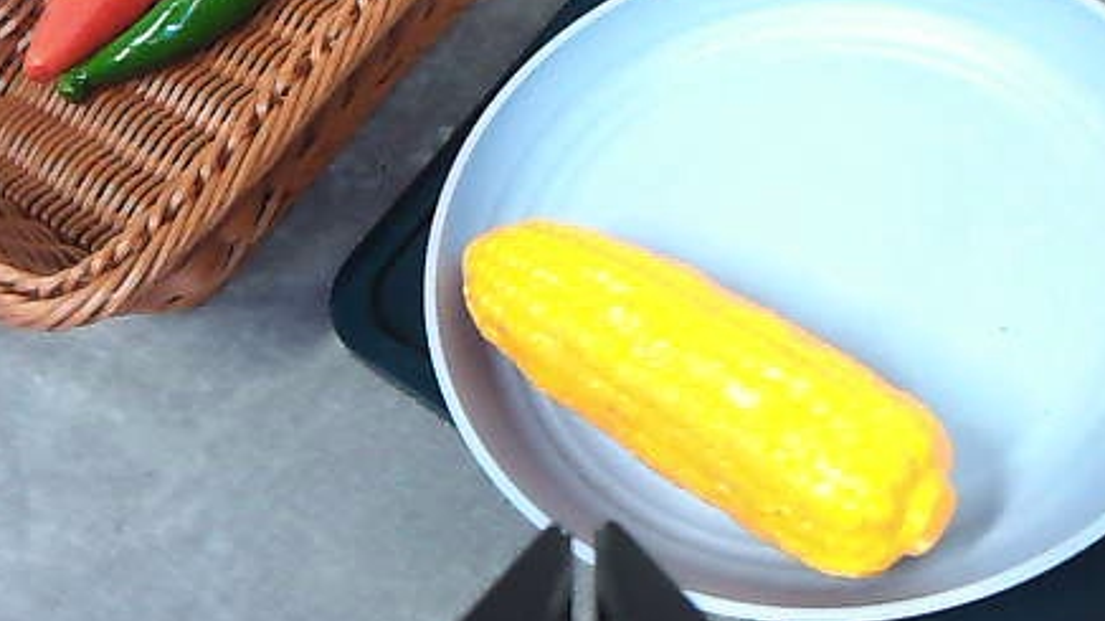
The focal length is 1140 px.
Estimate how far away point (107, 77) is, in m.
0.39
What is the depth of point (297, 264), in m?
0.35
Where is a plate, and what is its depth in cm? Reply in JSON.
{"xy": [916, 145], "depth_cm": 31.7}
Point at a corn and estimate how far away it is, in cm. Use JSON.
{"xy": [764, 419], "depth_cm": 23.9}
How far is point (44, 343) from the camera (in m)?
0.36
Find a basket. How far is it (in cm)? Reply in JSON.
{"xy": [59, 211], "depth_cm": 37.5}
